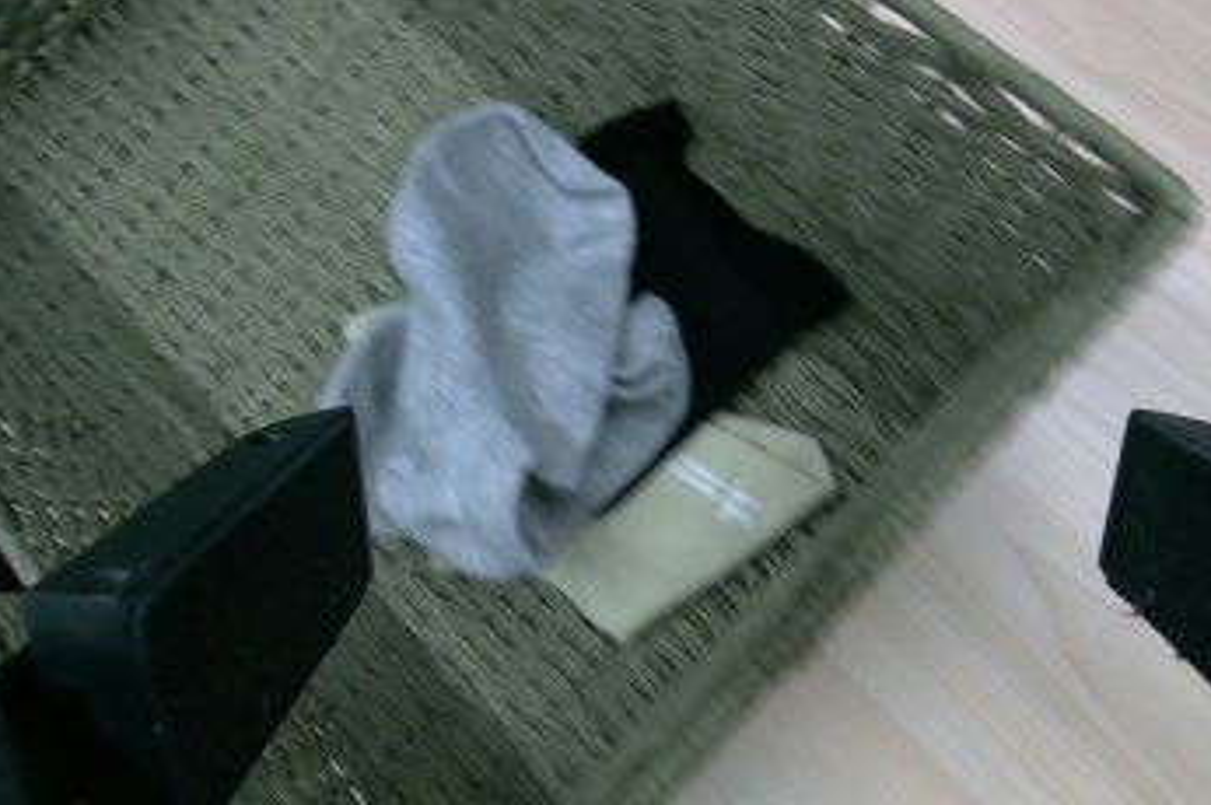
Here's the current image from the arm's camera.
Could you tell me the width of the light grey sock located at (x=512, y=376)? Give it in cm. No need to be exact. A gripper closing on the light grey sock located at (x=512, y=376) needs an opening of about 9 cm.
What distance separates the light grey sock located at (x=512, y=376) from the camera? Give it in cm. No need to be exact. From where the picture was taken, the light grey sock located at (x=512, y=376) is about 21 cm away.
